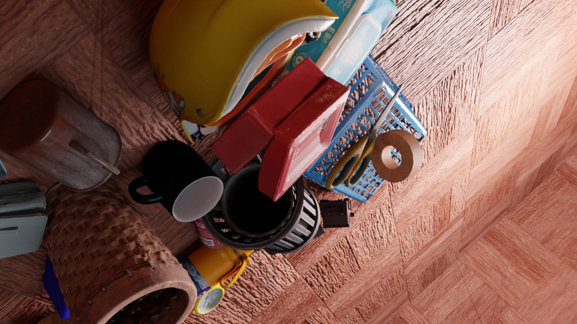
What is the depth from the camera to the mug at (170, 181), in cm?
73.9
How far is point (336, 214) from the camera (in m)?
1.11
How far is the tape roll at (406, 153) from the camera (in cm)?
94.1
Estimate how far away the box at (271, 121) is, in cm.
70.8
